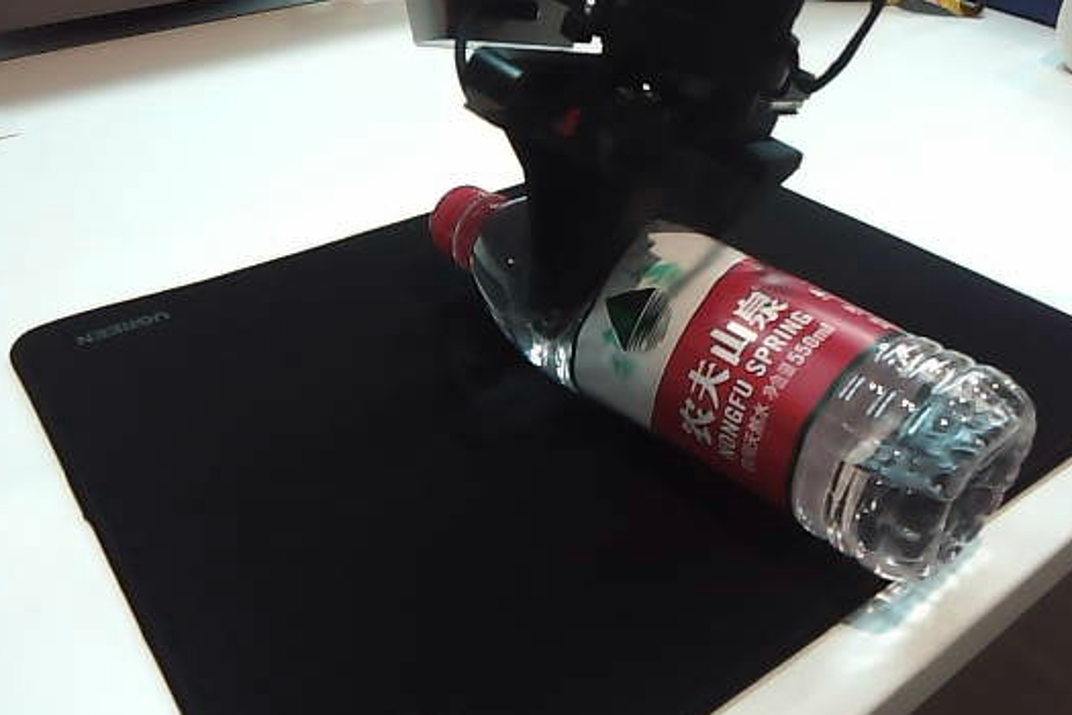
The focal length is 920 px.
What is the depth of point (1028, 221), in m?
0.454
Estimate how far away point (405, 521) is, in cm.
28.7
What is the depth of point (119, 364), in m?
0.355
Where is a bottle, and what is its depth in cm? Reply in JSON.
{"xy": [891, 440], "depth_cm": 23.3}
